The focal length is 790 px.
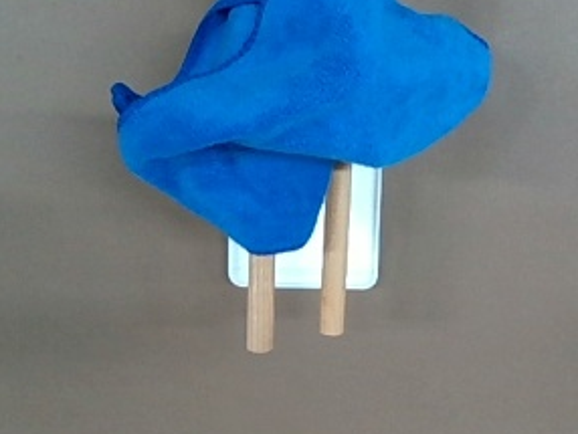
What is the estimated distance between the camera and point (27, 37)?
1.784ft

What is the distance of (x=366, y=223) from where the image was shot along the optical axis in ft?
1.81

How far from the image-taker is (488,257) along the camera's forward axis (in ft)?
1.83

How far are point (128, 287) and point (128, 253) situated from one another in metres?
0.03

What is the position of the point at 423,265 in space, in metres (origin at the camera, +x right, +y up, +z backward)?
(0.098, -0.035, -0.562)

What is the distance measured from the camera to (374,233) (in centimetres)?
55.3

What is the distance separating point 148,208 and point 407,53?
249mm

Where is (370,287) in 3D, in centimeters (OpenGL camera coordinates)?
(6.0, -5.1, -56.3)

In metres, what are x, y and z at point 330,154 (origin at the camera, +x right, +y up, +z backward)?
(0.021, 0.030, -0.381)

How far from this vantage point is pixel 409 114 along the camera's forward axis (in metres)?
0.40

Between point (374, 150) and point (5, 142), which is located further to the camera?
point (5, 142)

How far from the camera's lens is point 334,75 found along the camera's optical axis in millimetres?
359

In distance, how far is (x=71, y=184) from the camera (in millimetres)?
562

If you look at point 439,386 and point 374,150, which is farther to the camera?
point 439,386

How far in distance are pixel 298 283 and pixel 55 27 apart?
9.46 inches

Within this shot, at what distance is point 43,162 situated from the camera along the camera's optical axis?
1.836 feet

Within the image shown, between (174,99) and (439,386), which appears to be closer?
(174,99)

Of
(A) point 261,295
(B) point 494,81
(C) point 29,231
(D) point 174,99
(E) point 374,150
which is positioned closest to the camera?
(D) point 174,99

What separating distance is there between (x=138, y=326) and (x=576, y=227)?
0.33 m

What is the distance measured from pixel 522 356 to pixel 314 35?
323 millimetres

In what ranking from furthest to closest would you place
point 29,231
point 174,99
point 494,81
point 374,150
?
1. point 29,231
2. point 494,81
3. point 374,150
4. point 174,99

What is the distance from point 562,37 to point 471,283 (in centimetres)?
18.6

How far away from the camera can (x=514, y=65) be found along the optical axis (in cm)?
53.2
